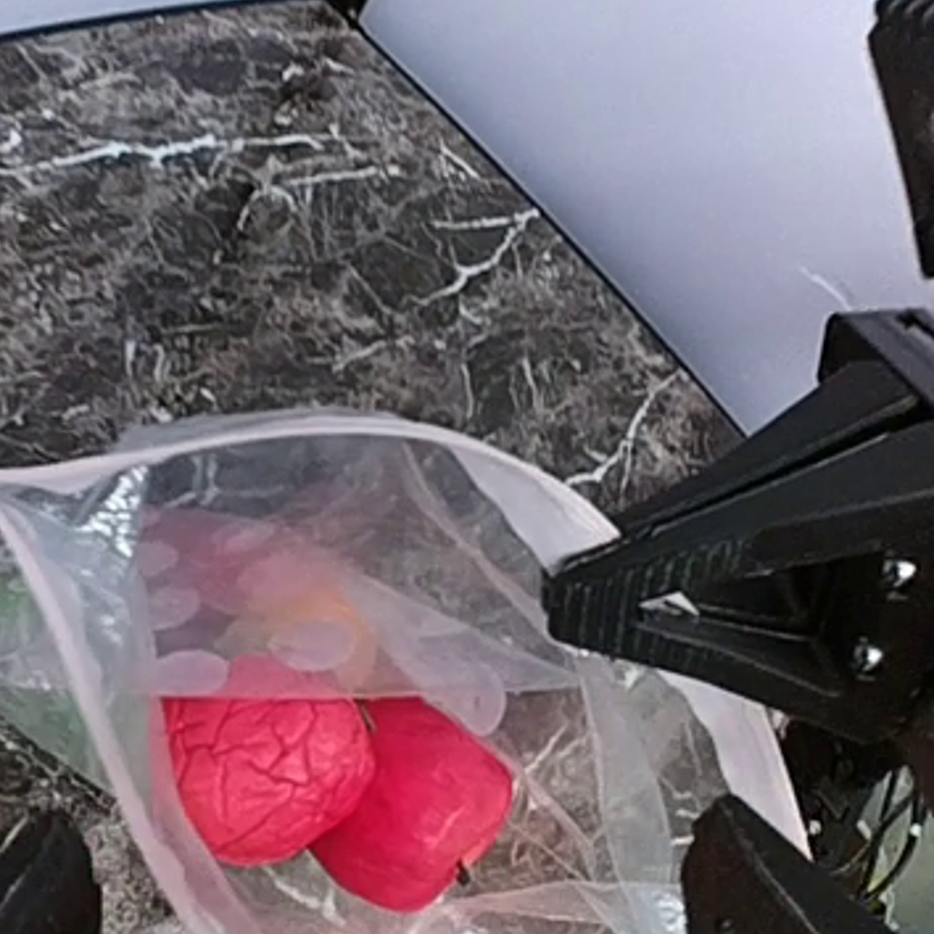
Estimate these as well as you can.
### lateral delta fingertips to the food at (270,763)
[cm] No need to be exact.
3 to the left

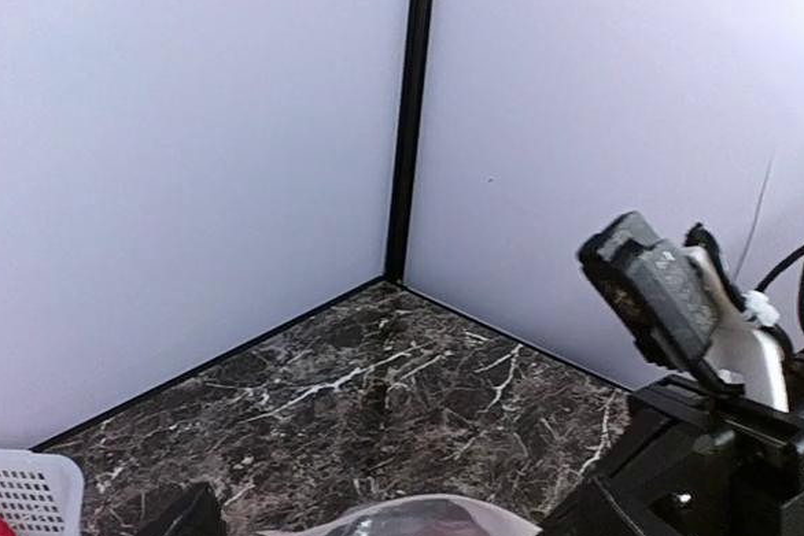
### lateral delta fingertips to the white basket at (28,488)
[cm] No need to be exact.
35 to the left

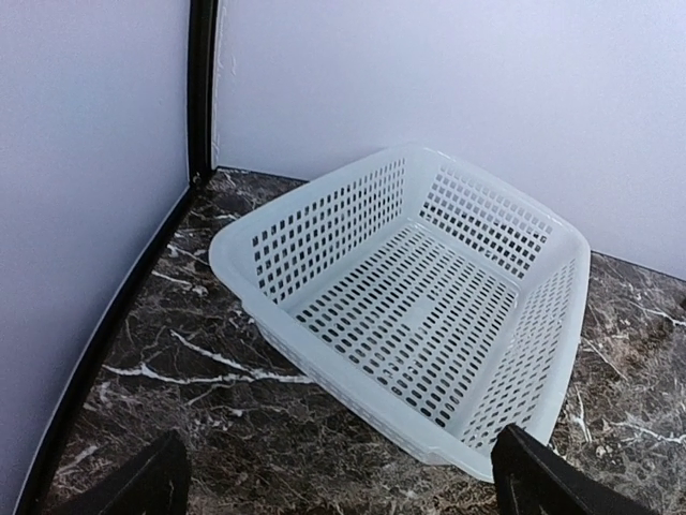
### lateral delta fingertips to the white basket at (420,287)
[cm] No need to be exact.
9 to the right

